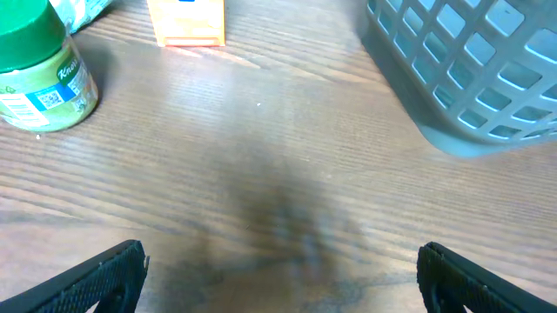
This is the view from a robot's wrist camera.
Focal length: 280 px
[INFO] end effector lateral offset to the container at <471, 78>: right 5.2 in
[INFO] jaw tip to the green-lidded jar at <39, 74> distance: 7.7 in
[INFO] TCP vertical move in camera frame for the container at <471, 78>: up
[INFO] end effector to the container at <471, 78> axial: 5.0 in
